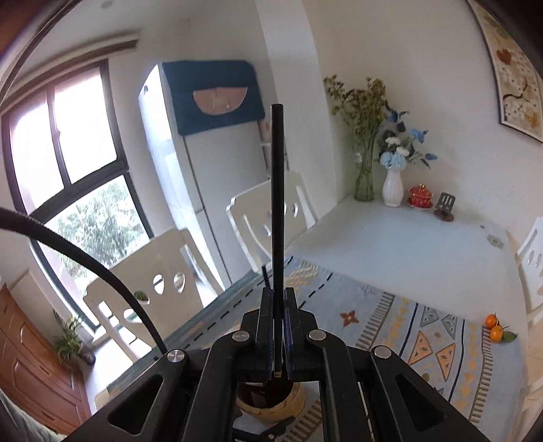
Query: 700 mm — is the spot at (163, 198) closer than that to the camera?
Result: No.
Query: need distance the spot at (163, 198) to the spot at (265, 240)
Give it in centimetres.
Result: ~107.0 cm
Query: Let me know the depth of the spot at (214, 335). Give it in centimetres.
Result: Close to 38.2 cm.
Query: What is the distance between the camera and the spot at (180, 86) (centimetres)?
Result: I'd say 67.8 cm.
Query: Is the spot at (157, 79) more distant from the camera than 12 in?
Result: Yes.
